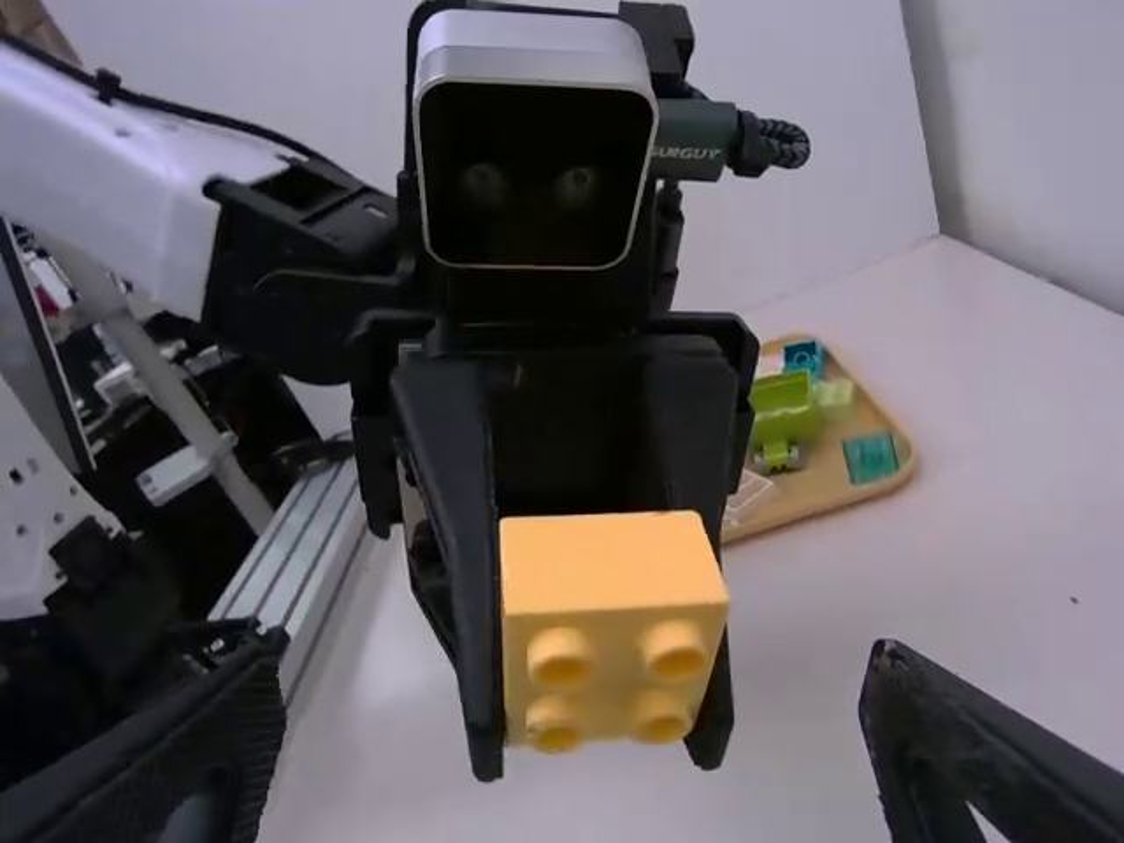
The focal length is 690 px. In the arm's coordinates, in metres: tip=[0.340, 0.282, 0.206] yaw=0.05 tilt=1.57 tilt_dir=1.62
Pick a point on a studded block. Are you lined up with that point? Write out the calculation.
Studded block: pixel (613, 624)
Where the gripper would land, going straight down: (569, 681)
Error right in the picture ≈ 0.008 m
Error up in the picture ≈ 0.005 m
Picture right, in the arm's axes = (cos(yaw), sin(yaw)) = (cos(0.05), sin(0.05)) = (0.999, 0.050)
Picture up, in the arm's axes = (-sin(yaw), cos(yaw)) = (-0.050, 0.999)
Move = error right * picture right + error up * picture up = 0.008 * (0.999, 0.050) + 0.005 * (-0.050, 0.999) = (0.008, 0.005) m
New position = tip + move = (0.340, 0.282) + (0.008, 0.005) = (0.348, 0.287) m
Distance to move = sqrt(0.008^2 + 0.005^2) = 0.009 m
Lined up (within 0.02 m)? 0.009 < 0.02, so yes
